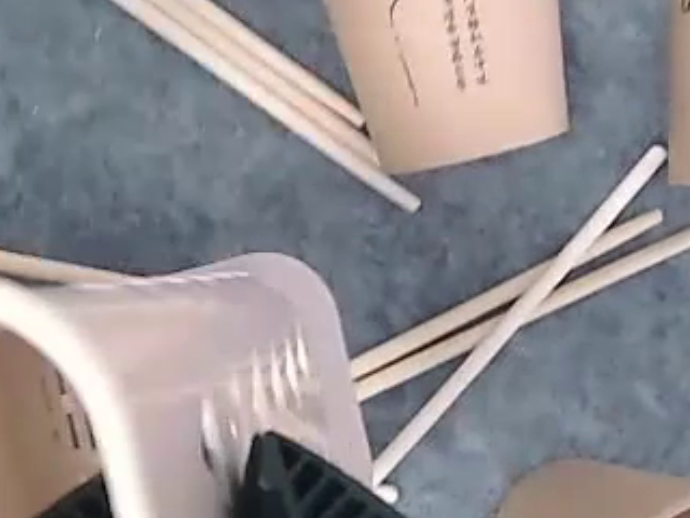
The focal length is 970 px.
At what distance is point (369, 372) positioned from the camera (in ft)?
0.969

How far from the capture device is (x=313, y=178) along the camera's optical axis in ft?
0.972

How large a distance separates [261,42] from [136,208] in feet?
0.207

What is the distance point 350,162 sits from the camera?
0.297m

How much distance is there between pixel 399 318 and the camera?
11.79 inches

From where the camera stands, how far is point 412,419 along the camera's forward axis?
11.70 inches

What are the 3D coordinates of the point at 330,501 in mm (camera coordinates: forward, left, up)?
(120, 2, -30)

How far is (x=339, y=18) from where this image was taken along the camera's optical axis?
0.855ft

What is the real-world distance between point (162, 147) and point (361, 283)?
72 mm

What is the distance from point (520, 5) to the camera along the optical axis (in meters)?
0.252

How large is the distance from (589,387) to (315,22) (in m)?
0.143

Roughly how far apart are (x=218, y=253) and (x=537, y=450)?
0.386ft

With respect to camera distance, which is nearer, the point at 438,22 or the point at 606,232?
the point at 438,22

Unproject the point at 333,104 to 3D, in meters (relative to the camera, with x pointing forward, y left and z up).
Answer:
(0.299, 0.004, 0.047)

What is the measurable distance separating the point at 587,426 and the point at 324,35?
0.148 meters

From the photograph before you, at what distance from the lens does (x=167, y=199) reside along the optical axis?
0.945 feet

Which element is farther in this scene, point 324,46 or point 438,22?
point 324,46

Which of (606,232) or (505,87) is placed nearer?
(505,87)

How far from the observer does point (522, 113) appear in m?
0.256

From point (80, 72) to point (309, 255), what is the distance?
0.283ft

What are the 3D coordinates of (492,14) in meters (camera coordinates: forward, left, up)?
(0.248, -0.037, 0.061)
